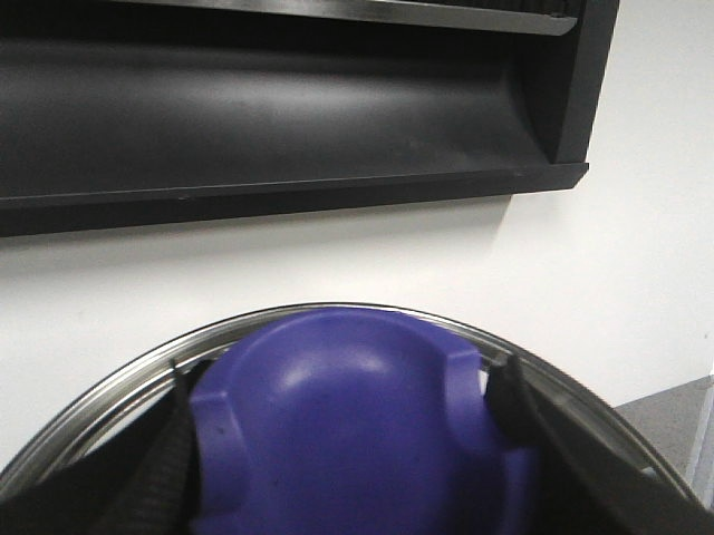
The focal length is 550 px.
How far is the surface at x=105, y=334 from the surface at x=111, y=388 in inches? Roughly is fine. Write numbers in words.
ten inches

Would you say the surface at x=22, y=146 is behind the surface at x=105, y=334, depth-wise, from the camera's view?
no

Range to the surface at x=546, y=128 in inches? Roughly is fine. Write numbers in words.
seventeen inches

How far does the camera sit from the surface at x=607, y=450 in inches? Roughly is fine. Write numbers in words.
three inches

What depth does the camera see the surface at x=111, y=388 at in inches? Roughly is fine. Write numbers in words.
six inches

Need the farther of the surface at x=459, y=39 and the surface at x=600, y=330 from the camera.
the surface at x=600, y=330

